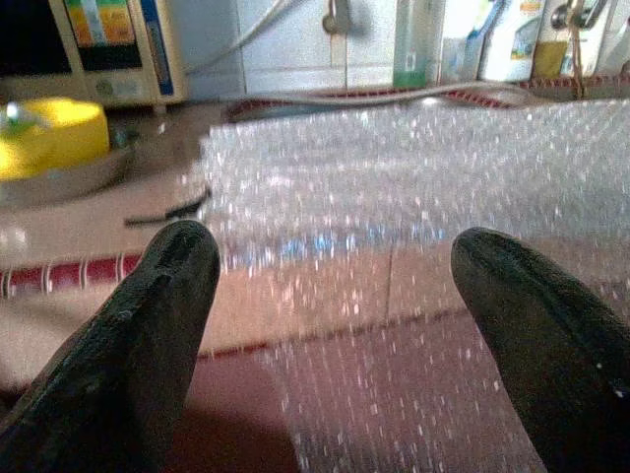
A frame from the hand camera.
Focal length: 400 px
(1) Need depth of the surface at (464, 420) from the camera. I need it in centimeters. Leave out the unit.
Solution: 30.7
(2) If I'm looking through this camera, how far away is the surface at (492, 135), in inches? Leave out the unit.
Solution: 12.7
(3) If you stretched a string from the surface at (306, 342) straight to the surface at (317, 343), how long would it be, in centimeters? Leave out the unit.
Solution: 0.7
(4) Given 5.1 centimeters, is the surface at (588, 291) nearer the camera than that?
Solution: no
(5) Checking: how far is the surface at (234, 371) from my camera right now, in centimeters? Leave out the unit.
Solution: 29.2
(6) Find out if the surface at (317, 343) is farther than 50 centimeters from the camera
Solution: no
